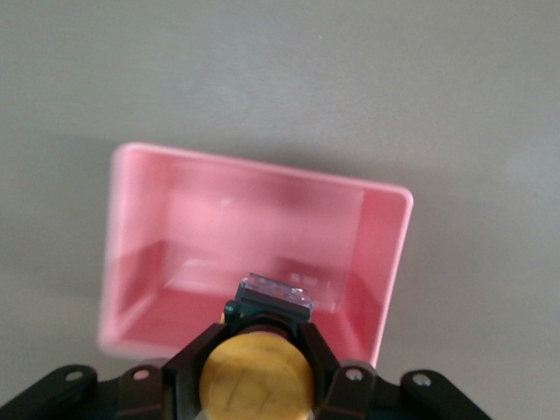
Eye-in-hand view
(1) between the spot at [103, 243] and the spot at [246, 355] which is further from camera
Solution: The spot at [103, 243] is the farther one.
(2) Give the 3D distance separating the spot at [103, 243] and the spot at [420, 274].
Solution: It's about 22.0 cm.
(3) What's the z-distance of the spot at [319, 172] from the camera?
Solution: Depth: 25.3 cm.
